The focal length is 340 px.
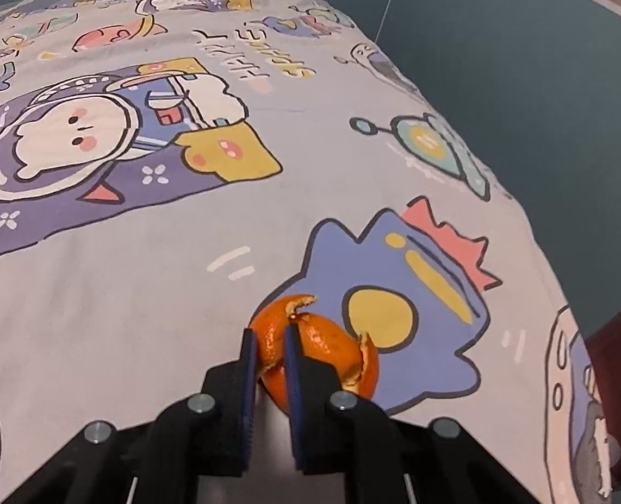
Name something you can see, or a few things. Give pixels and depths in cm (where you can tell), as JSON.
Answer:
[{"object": "bed", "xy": [104, 267], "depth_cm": 16.0}, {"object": "orange peel", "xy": [316, 348]}]

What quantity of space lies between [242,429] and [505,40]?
3.293 ft

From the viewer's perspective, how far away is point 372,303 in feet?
0.632

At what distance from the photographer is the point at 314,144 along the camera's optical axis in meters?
0.279

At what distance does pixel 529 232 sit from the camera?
30.1 centimetres

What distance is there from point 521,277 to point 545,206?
0.515 m

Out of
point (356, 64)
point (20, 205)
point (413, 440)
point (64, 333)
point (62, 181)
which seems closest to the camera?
point (413, 440)

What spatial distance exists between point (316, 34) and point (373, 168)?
0.404 metres

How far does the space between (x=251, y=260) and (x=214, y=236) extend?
2.8 centimetres

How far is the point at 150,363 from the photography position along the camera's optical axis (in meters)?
0.136

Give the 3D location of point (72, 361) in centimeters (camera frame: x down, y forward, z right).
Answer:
(5.3, 12.2, -11.1)

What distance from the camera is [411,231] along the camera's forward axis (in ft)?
0.787

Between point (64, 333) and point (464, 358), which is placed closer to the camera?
point (64, 333)

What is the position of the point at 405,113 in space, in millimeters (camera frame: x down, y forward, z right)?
(-167, 373, 120)

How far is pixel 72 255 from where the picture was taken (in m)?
0.158

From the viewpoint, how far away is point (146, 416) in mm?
119

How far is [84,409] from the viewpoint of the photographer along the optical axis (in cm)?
11.1

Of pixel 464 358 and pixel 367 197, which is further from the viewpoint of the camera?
pixel 367 197
